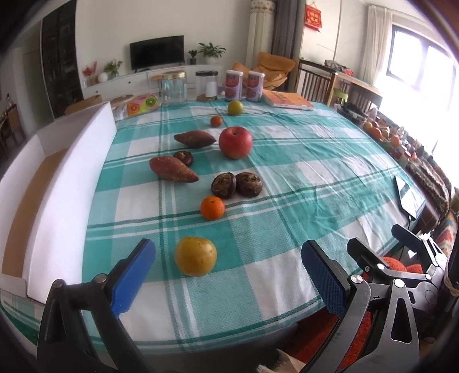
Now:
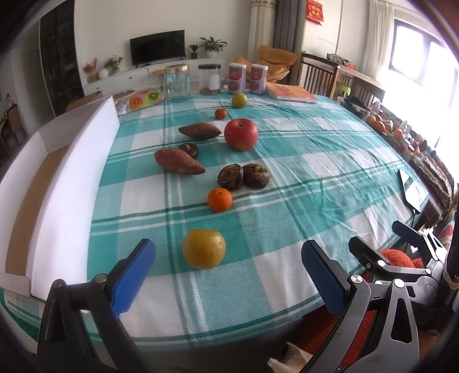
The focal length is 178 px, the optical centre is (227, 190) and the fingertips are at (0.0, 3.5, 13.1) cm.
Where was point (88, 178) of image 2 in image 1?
[85, 183]
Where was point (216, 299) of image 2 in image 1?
[207, 305]
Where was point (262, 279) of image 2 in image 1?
[252, 286]
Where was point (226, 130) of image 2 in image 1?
[220, 139]
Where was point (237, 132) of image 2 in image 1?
[231, 140]
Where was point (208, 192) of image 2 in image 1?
[201, 201]
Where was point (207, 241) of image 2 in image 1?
[198, 249]
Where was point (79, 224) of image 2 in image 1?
[75, 228]
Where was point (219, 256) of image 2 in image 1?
[209, 264]
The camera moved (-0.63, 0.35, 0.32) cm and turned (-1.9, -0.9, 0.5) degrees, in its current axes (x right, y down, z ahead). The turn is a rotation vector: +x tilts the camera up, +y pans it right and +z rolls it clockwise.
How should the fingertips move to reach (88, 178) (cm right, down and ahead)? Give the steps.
Same point in image 1: (85, 183)
Lens distortion: too large to triangulate
Estimated depth ≈ 23.3 cm
Right of the camera ≈ -23.5 cm
Down from the camera ≈ -1.9 cm
Offset = (right, down, depth) − fingertips = (-23.5, -1.9, 23.3) − (0.0, 3.5, 13.1) = (-23.5, -5.4, 10.2) cm
Would the fingertips close on that exact spot? no
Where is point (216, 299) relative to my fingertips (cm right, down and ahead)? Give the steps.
Same point in image 1: (207, 305)
Lens distortion: too large to triangulate
Estimated depth ≈ 17.1 cm
Right of the camera ≈ -1.2 cm
Down from the camera ≈ 12.2 cm
Offset = (right, down, depth) − fingertips = (-1.2, 12.2, 17.1) − (0.0, 3.5, 13.1) = (-1.2, 8.7, 4.0) cm
Would the fingertips close on that exact spot? no
